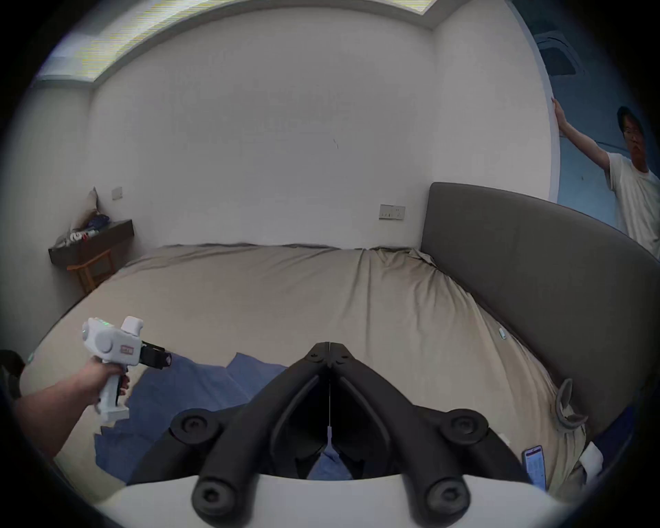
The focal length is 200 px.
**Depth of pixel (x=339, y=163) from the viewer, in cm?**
106.4 centimetres.

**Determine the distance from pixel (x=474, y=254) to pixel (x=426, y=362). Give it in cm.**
60.6 centimetres.

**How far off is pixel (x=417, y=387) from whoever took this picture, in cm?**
38.3 centimetres.

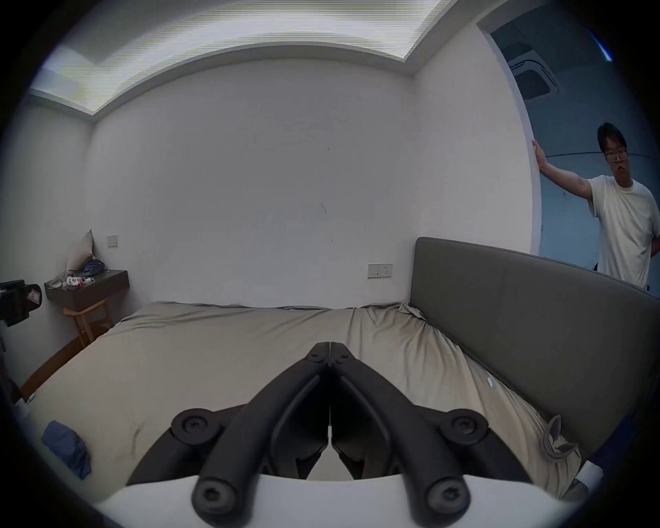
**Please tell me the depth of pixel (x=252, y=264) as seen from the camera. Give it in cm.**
116.9 centimetres.

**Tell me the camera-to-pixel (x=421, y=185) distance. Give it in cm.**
122.1 centimetres.

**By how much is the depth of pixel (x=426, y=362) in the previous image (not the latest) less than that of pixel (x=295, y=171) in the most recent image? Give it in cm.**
64.1 centimetres.

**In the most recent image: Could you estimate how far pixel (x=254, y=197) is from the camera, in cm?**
109.2 centimetres.

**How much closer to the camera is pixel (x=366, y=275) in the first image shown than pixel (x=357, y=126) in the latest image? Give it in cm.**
16.4 centimetres.

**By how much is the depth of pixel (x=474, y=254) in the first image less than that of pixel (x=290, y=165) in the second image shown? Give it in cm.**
32.6 centimetres.

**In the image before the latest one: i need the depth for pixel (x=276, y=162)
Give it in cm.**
102.4 centimetres.

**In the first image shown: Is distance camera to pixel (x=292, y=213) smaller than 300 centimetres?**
Yes.

